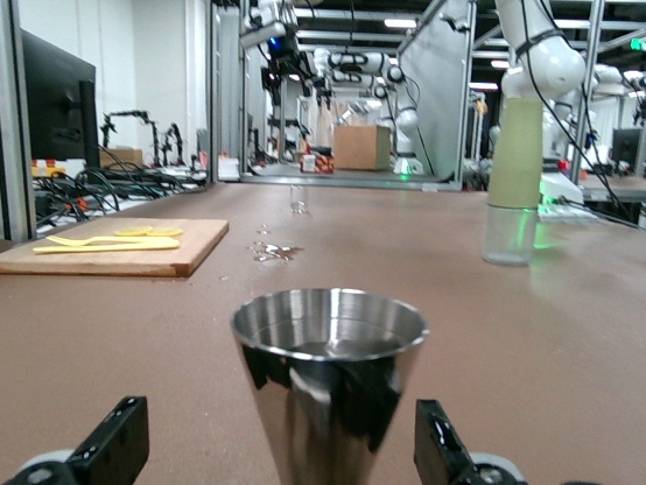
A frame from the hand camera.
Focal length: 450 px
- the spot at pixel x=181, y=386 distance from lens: 296 millimeters
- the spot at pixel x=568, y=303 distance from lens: 494 millimeters
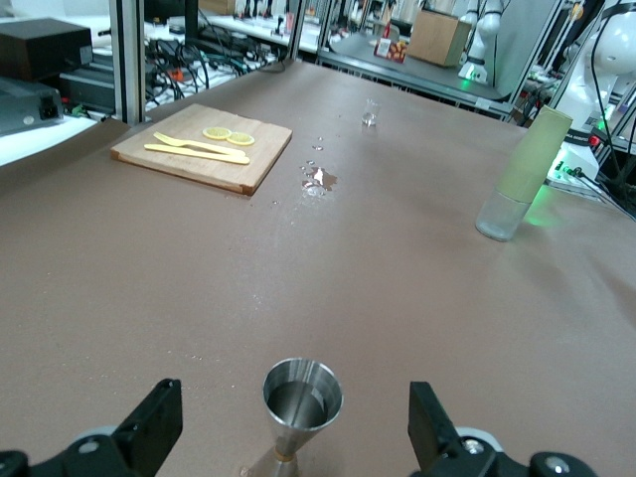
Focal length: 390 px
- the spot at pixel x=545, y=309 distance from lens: 557 millimeters
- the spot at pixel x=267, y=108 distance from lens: 1046 millimeters
